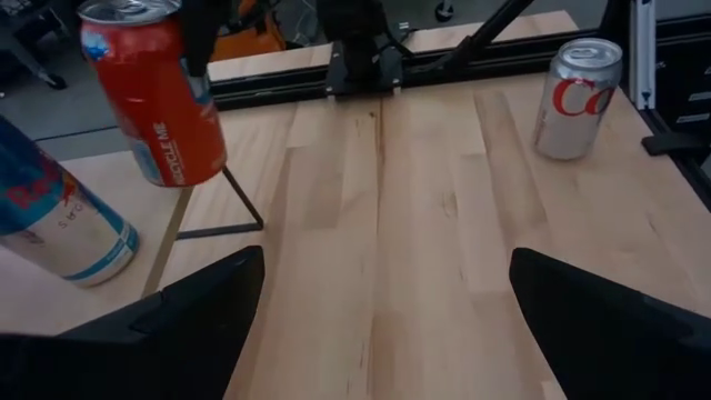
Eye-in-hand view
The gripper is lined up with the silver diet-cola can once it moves 8 inches to the right and 1 inch up.
